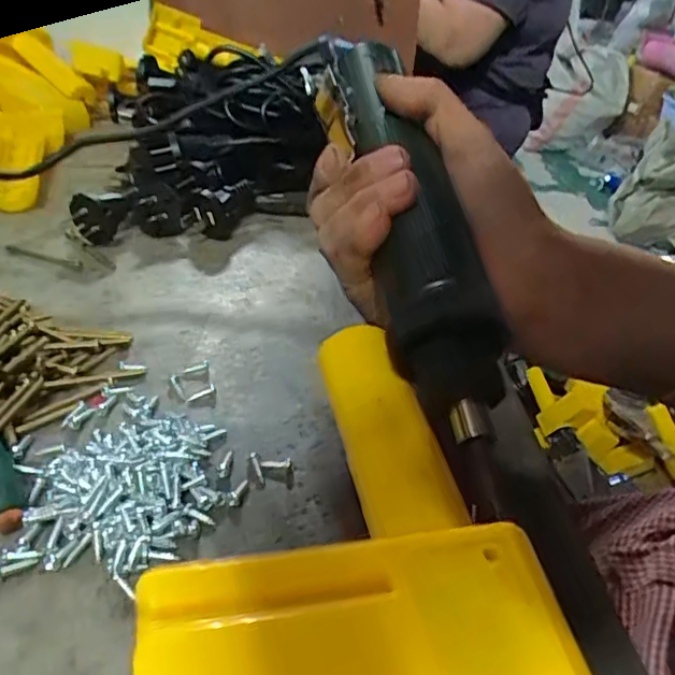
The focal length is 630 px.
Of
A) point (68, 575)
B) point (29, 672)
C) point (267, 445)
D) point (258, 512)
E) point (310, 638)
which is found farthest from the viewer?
point (267, 445)

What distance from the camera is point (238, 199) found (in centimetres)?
42.9

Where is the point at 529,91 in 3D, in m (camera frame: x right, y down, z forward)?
(0.376, -0.481, 1.225)

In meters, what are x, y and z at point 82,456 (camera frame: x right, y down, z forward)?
(-0.102, 0.048, 0.250)

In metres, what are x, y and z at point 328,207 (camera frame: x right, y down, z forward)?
(-0.004, -0.054, 0.261)

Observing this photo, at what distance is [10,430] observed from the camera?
0.849ft

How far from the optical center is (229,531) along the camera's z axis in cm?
23.6

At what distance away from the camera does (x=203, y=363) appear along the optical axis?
30.9 cm

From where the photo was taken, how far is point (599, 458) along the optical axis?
3.706 ft

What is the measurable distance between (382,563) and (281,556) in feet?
0.086

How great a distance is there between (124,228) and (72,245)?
3.4cm

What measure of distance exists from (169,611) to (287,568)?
1.19 inches

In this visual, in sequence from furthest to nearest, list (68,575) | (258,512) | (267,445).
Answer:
1. (267,445)
2. (258,512)
3. (68,575)

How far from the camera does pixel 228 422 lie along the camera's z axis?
0.280 m

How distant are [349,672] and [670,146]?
2.654 meters

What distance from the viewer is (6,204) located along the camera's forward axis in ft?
1.414

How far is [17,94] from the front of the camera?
0.544m

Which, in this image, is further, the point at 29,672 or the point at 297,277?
the point at 297,277

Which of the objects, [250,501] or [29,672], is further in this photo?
[250,501]

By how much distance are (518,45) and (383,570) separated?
1.184 metres

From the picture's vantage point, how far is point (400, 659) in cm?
14.7

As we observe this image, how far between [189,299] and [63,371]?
89 millimetres

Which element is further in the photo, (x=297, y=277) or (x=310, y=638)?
(x=297, y=277)
